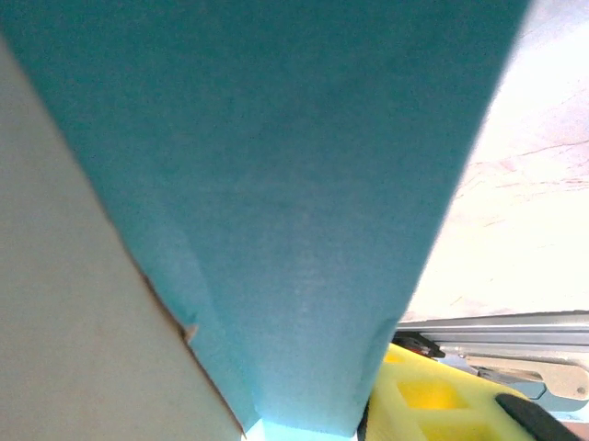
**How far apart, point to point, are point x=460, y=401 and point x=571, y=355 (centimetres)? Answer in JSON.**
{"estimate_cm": 42.5}

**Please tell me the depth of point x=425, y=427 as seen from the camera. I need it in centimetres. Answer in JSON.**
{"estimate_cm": 5.7}

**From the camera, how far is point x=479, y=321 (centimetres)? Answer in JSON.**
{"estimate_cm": 40.3}

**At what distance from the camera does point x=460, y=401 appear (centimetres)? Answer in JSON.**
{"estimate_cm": 6.3}

